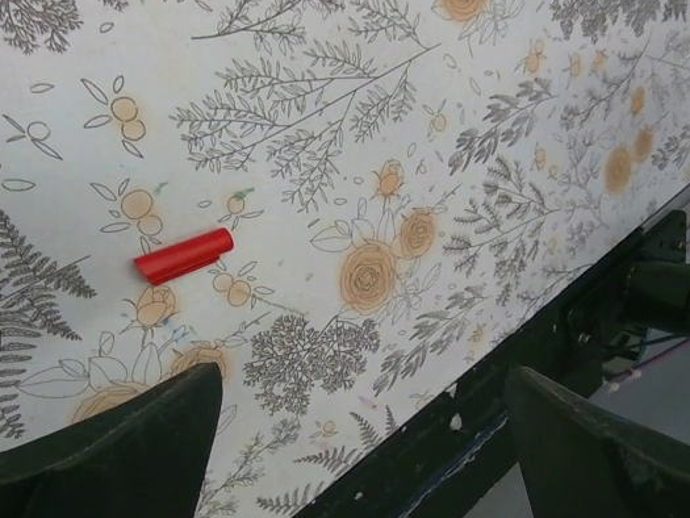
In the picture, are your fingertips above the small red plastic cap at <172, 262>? No.
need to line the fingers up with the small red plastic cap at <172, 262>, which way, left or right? The small red plastic cap at <172, 262>? left.
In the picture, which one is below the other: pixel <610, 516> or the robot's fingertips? Pixel <610, 516> appears below the robot's fingertips in the picture.
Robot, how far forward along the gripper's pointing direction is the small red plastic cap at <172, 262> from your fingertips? 74 millimeters ahead.
